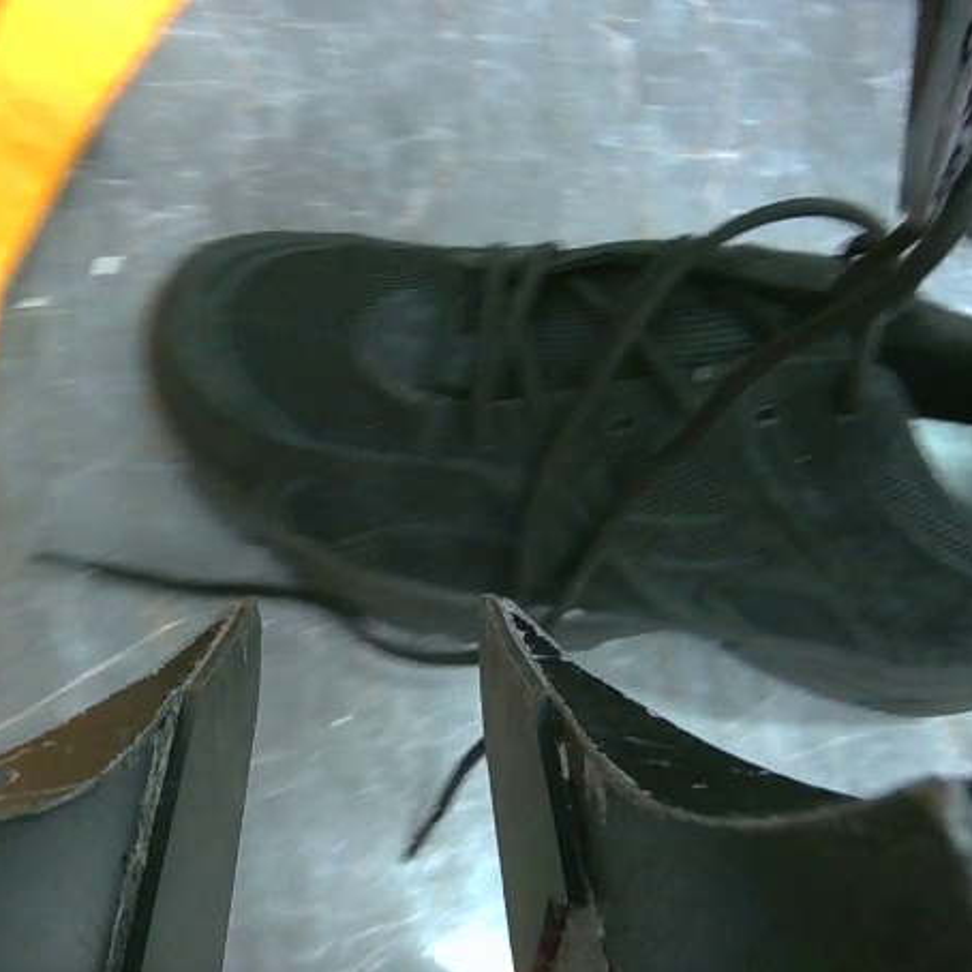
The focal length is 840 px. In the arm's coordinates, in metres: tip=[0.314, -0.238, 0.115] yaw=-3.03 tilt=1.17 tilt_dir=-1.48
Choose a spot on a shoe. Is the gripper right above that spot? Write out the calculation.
Shoe: pixel (619, 437)
Spot straight below the gripper: (354, 680)
Error right in the image ≈ 0.058 m
Error up in the image ≈ 0.047 m
Image right, in the arm's axes = (cos(yaw), sin(yaw)) = (cos(-3.03), sin(-3.03)) = (-0.994, -0.111)
Image up, in the arm's axes = (-sin(yaw), cos(yaw)) = (0.111, -0.994)
Move = error right × image right + error up × image up = 0.058 × (-0.994, -0.111) + 0.047 × (0.111, -0.994) = (-0.052, -0.053) m
Goal = tip + move = (0.314, -0.238) + (-0.052, -0.053) = (0.262, -0.291) m
Length of the move = √((-0.052)² + (-0.053)²) = 0.074 m
Lined up (within 0.02 m)? 0.074 ≥ 0.02, so no
